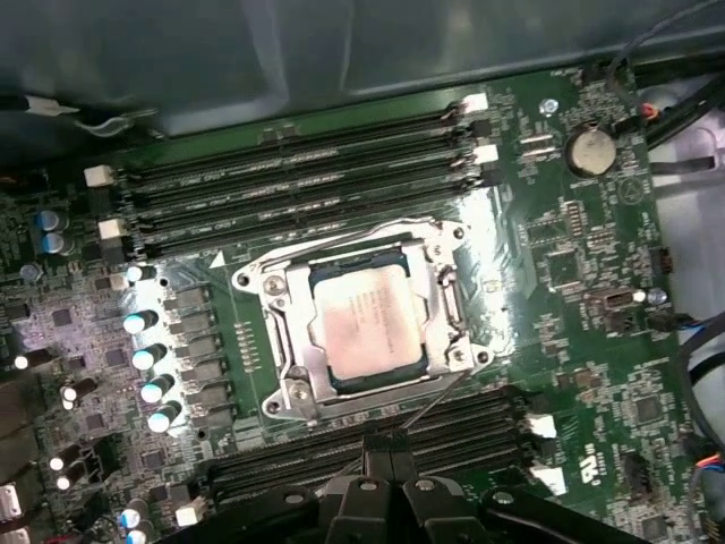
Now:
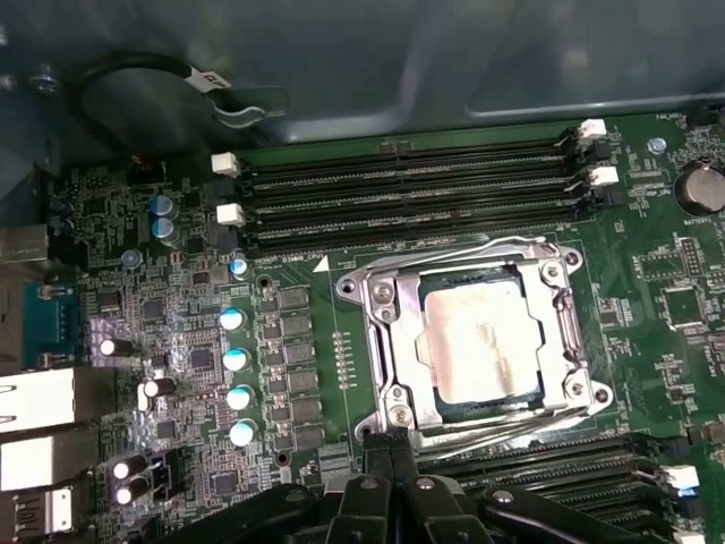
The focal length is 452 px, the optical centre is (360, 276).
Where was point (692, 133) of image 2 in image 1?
[587, 88]
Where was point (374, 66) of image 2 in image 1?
[228, 72]
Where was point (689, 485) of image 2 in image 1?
[546, 430]
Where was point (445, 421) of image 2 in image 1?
[340, 393]
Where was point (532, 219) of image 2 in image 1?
[421, 196]
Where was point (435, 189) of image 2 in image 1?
[323, 174]
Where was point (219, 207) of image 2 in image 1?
[100, 224]
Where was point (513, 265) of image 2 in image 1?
[400, 247]
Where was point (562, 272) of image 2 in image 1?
[446, 249]
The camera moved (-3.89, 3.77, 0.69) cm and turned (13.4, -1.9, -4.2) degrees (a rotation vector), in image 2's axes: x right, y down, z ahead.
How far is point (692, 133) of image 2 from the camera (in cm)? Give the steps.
Same point in image 1: (587, 88)
Lens distortion: small
With the camera's turn undone = (587, 88) rotated by (-13.4, 1.9, 4.2) degrees = (600, 217)
Shift in x = 600 − 692 = -92 px
Pixels from centre = 600 − 360 = 240 px
Depth = (focal length × move right − pixels from centre × move ahead) ÷ shift = (452 × (-3.89) − 240 × 0.69) ÷ (-92) = (-1758.28 − 165.6) ÷ (-92) = -1923.88 ÷ (-92) = 20.9 cm
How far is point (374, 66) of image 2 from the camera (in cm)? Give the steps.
Same point in image 1: (228, 72)
Lens distortion: small
With the camera's turn undone = (228, 72) rotated by (-13.4, 1.9, 4.2) degrees = (264, 182)
Shift in y = 182 − 66 = 116 px
Pixels from centre = 182 − 276 = -94 px
Depth = (focal length × move down − pixels from centre × move ahead) ÷ shift = (452 × 3.77 − (-94) × 0.69) ÷ 116 = (1704.04 − (-64.86)) ÷ 116 = 1768.9 ÷ 116 = 15.2 cm
